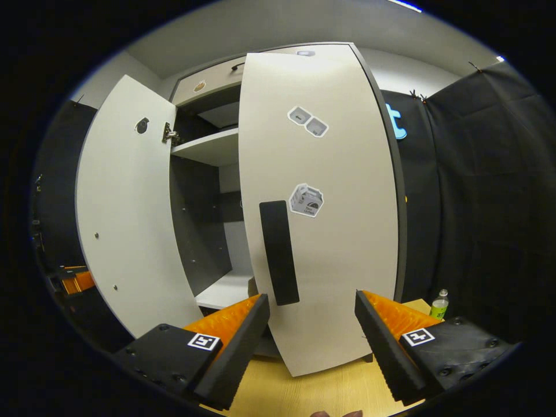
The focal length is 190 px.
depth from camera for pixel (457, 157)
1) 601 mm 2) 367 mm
1

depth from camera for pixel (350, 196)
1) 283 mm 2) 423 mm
1

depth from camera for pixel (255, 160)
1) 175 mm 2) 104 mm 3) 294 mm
3

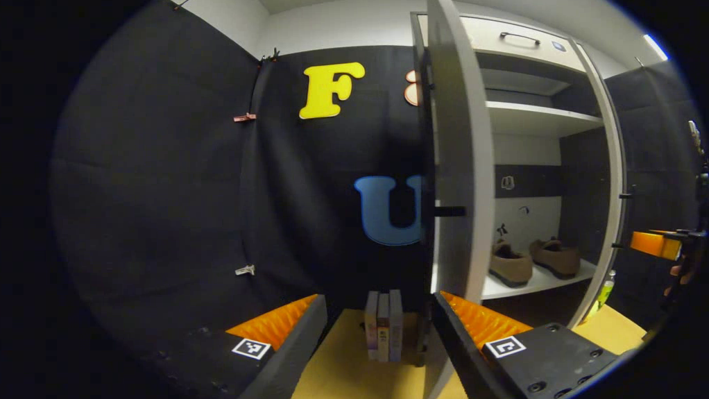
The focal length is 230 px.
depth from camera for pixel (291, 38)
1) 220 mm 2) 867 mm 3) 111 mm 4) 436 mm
2

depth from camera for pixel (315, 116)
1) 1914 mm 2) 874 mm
2

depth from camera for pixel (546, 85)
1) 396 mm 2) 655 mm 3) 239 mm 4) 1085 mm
1

